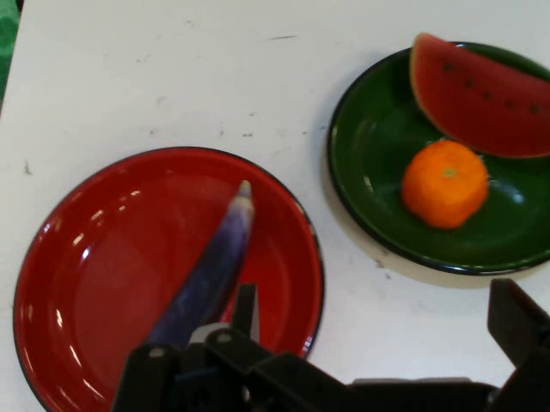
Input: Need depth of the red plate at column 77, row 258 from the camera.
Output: Roughly 17.6 inches
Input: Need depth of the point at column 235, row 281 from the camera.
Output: Roughly 16.4 inches
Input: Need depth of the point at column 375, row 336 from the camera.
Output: Roughly 15.8 inches
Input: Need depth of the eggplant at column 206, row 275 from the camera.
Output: Roughly 15.9 inches
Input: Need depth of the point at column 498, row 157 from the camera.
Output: Roughly 18.0 inches
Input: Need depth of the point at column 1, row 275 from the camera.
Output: Roughly 17.9 inches
